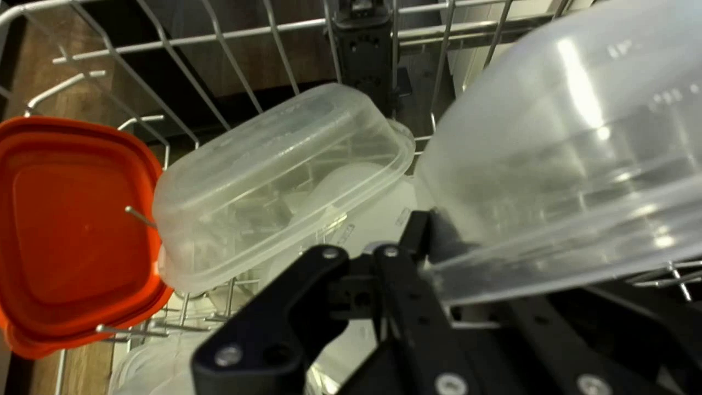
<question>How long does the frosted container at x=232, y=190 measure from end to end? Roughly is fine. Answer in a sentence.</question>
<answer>The longest visible dimension of the frosted container at x=232, y=190 is 0.18m.</answer>
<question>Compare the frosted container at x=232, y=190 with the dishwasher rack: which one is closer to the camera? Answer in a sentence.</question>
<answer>In the comparison between the frosted container at x=232, y=190 and the dishwasher rack, the closer to the camera is the frosted container.</answer>
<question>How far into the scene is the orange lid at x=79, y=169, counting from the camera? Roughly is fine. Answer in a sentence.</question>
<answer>Looking through the camera, the orange lid at x=79, y=169 is about 0.32m away.</answer>
